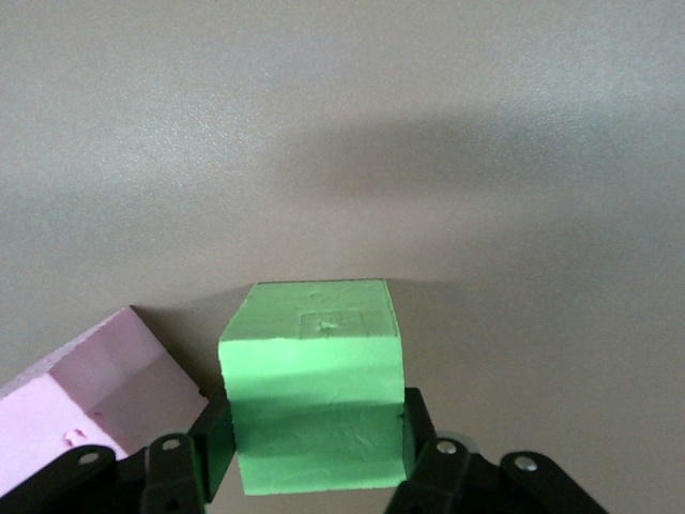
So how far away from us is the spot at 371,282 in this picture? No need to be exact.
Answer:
~19 centimeters
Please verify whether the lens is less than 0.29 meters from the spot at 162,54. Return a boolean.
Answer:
true
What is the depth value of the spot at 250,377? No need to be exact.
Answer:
~13 centimeters
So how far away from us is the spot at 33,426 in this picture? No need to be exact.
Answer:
~14 centimeters
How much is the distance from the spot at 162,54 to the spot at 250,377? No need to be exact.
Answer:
~13 centimeters
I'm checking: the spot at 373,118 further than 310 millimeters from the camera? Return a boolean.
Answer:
false
